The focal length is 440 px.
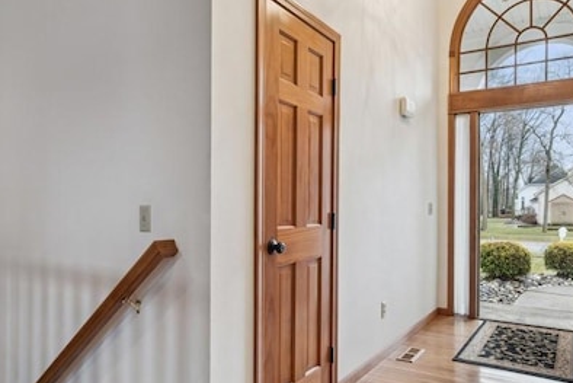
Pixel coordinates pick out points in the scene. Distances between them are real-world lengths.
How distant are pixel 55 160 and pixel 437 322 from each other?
3.42 meters

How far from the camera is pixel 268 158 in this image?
2132mm

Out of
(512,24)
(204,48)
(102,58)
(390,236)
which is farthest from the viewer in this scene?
(512,24)

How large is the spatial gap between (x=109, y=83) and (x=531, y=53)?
3.65m

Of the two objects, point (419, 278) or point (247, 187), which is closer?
point (247, 187)

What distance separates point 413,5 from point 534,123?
1706mm

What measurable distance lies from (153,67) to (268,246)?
3.14 ft

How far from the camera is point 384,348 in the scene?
327 centimetres

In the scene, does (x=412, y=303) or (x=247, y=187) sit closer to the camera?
(x=247, y=187)

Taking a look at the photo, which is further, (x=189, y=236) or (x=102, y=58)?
(x=102, y=58)

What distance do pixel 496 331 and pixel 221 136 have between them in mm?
3210

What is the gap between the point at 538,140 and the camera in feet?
13.8

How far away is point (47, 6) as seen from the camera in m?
2.58

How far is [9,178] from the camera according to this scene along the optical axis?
283 centimetres

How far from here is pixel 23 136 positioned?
2718 mm

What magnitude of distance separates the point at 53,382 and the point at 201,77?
171 centimetres

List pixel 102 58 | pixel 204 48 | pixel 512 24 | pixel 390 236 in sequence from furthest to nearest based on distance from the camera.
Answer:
pixel 512 24 > pixel 390 236 > pixel 102 58 > pixel 204 48

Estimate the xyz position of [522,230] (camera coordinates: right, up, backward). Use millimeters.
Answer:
(2515, -417, -4418)

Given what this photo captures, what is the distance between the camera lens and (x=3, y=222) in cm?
286

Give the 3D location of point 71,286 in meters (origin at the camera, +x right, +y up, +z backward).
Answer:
(-1.09, -0.49, -2.43)

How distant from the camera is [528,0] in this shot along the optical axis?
12.9ft

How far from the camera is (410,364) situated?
123 inches

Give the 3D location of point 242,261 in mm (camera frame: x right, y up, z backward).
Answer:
(-187, -310, -1994)
